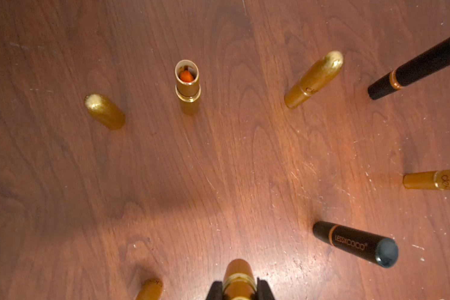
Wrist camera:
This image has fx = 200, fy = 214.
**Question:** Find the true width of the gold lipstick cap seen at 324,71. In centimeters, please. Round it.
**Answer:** ~2 centimetres.

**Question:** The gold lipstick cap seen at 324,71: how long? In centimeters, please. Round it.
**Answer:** ~7 centimetres.

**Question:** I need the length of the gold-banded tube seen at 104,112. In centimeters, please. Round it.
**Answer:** ~4 centimetres.

